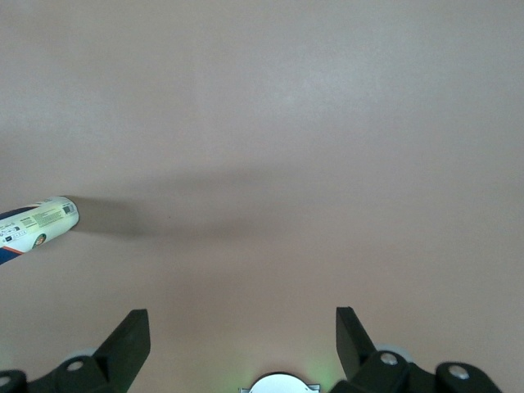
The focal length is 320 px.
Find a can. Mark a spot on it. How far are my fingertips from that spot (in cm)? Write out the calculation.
Where the fingertips would meet: at (242, 313), depth ≈ 16.4 cm
Can: at (33, 224), depth ≈ 51.7 cm
Ahead = object depth − fingertip depth = 51.7 − 16.4 = 35.3 cm
Right of the fingertips ≈ -36.8 cm
Down from the fingertips ≈ -1.5 cm
Straight-line distance = √(ahead² + right² + down²) = √(35.3² + (-36.8)² + (-1.5)²) = 51.0 cm
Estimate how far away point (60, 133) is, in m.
0.602
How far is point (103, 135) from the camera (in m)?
0.601
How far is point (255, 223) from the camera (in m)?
0.633
